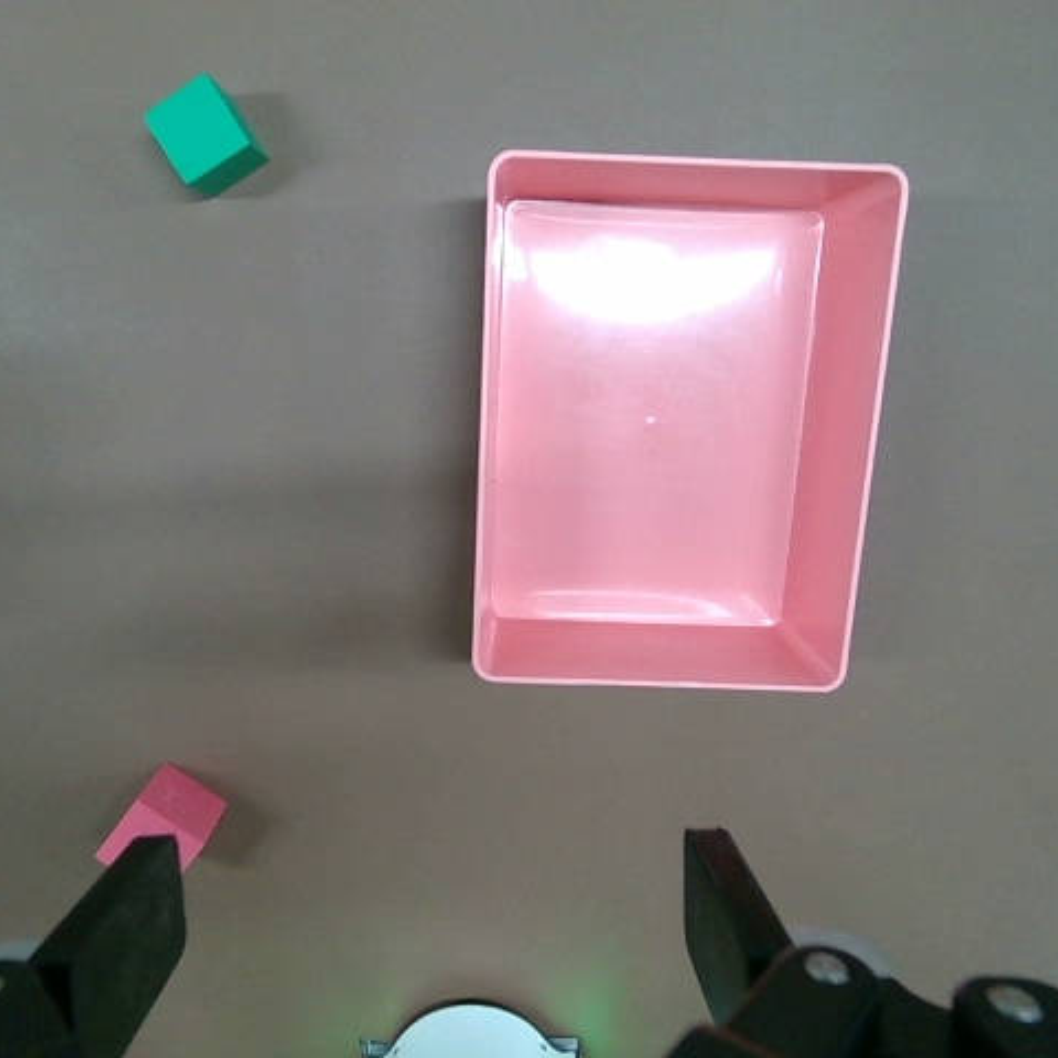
After mirroring the image top-to-bottom, which would appear higher, the pink cube @ (x=173, y=805) or the green cube @ (x=212, y=148)?
the pink cube
From the viewpoint of someone looking back toward the camera, is the pink tray @ (x=688, y=309) on their left or right?
left
